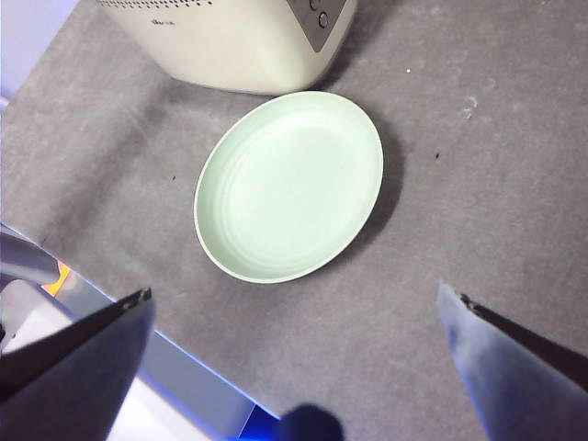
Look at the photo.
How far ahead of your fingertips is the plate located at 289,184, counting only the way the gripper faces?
28.1 centimetres

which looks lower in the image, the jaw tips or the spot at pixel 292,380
the spot at pixel 292,380

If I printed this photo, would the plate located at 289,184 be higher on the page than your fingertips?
yes

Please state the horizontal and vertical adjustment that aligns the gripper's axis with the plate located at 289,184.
left by 1.1 centimetres, down by 4.4 centimetres

